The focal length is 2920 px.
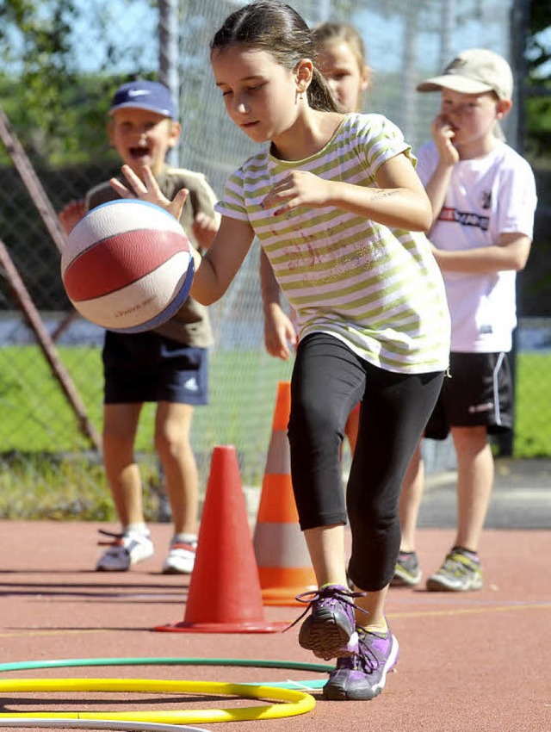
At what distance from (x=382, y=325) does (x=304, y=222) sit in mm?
380

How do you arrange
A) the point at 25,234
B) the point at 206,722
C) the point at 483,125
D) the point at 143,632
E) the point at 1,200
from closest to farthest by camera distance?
the point at 206,722 → the point at 143,632 → the point at 483,125 → the point at 1,200 → the point at 25,234

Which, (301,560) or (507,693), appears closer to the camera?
(507,693)

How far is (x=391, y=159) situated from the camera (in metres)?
8.21

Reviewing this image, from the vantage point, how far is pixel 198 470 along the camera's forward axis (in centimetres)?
1808

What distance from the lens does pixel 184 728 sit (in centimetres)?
703

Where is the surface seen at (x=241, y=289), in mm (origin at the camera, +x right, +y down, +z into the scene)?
(-220, -494, 18906)

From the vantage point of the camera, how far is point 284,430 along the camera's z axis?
1276cm

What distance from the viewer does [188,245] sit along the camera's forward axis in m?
8.83

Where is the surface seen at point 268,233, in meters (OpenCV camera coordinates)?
(-0.02, -0.39, 8.64)

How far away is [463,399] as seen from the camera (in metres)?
12.8

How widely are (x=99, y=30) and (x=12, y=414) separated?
4858mm

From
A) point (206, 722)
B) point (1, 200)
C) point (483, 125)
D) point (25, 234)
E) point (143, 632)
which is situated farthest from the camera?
point (25, 234)

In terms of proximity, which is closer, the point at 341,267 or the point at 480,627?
the point at 341,267

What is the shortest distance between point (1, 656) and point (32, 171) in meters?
10.5

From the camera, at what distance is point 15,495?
744 inches

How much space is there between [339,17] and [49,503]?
4509mm

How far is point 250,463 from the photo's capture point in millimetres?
19625

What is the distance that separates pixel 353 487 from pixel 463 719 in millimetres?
1054

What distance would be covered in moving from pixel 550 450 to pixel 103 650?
1879 cm

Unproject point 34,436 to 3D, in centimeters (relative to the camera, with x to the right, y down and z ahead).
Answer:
(-205, 60, 2484)

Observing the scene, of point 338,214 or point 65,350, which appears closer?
point 338,214

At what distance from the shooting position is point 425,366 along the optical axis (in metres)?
8.48
